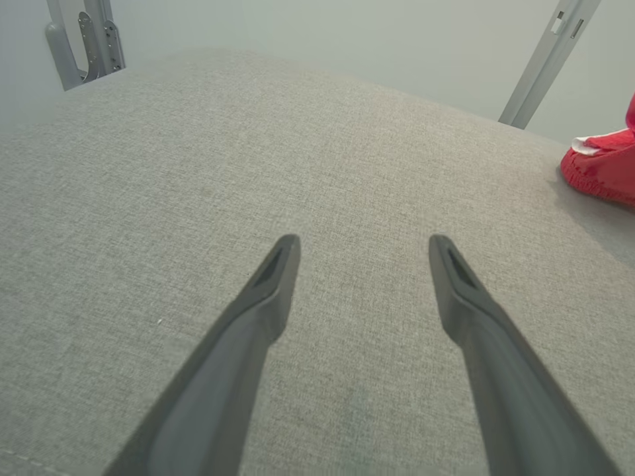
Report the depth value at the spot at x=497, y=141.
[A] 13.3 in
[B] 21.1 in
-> A
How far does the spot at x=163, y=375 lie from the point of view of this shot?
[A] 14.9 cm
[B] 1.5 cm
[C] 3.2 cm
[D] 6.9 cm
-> A
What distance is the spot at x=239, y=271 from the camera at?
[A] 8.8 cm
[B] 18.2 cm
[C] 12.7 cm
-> B
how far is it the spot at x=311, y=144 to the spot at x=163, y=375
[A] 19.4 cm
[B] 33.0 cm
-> A
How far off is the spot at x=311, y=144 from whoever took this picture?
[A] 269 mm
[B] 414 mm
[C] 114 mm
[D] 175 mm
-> A
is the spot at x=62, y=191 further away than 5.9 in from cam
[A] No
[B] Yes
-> B
